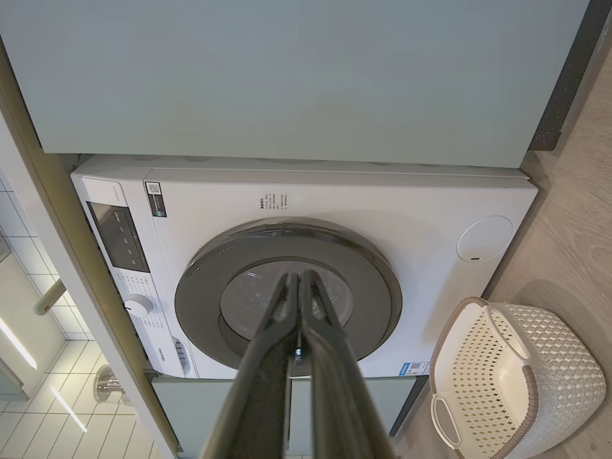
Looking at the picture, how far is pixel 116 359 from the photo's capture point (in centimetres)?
75.7

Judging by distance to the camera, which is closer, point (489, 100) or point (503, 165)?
point (489, 100)

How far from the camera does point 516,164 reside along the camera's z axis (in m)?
0.537

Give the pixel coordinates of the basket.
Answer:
(519, 377)

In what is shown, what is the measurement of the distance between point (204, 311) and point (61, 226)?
319mm

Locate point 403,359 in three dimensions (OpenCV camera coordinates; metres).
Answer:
(0.272, 0.362, 0.858)

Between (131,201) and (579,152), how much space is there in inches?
30.57

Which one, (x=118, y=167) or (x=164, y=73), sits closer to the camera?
(x=164, y=73)

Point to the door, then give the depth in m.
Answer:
(246,299), 0.690 m

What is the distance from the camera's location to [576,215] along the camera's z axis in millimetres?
522

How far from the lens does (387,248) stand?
2.042ft

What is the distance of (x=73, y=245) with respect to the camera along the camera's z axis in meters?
0.579

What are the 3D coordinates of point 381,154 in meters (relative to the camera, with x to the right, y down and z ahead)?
(0.126, -0.124, 0.514)

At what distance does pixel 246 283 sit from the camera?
2.160 feet

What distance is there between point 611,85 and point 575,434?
57.0cm

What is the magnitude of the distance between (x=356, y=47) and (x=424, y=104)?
0.137 m

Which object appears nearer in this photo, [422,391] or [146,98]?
[146,98]

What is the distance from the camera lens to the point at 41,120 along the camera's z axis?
45.6 centimetres

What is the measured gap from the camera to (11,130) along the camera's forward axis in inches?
17.18
